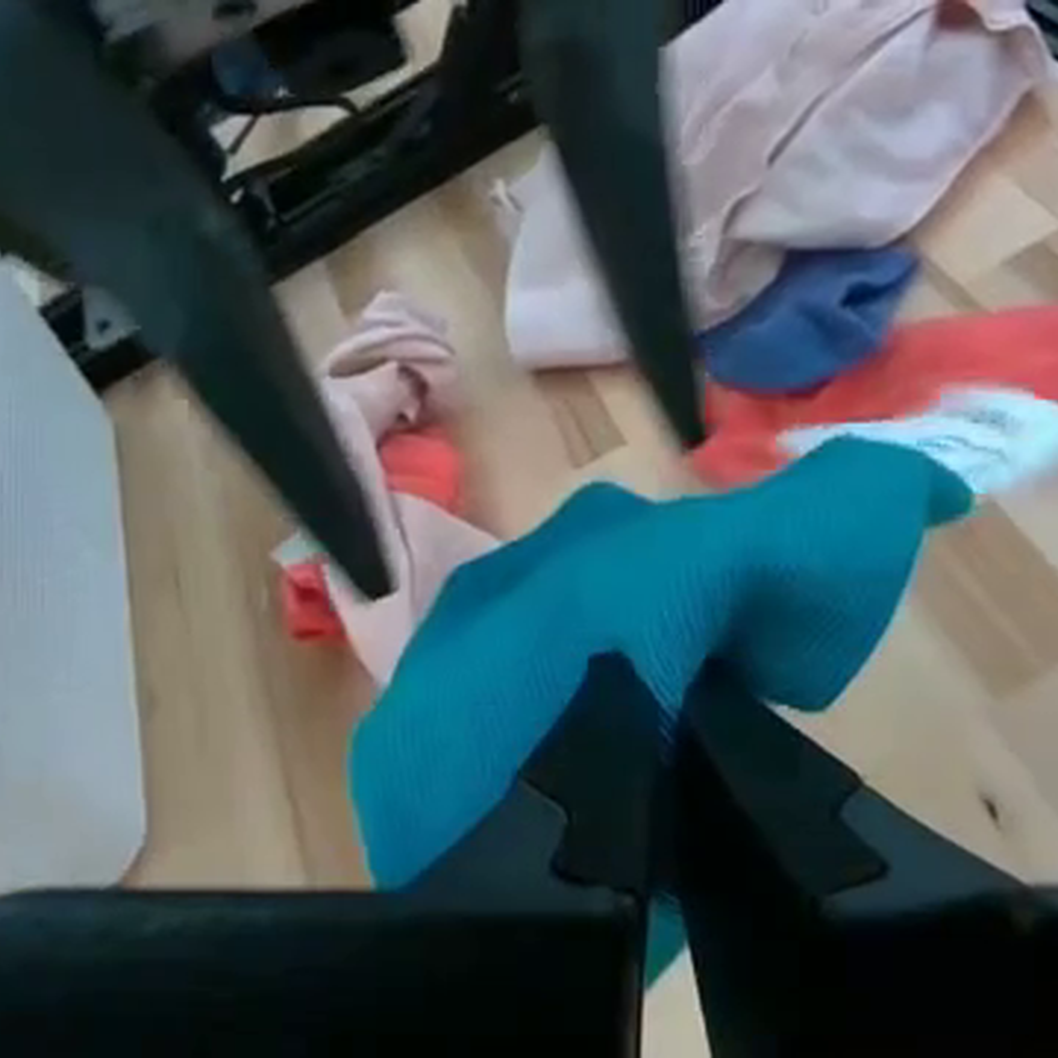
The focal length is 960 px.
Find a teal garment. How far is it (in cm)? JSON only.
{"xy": [756, 574], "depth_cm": 10.7}
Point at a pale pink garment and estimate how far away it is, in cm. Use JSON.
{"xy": [383, 368], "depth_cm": 34.6}
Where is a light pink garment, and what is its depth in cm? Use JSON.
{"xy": [841, 98], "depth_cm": 35.8}
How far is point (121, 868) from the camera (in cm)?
33.5
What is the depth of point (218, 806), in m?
0.343
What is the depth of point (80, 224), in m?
0.110
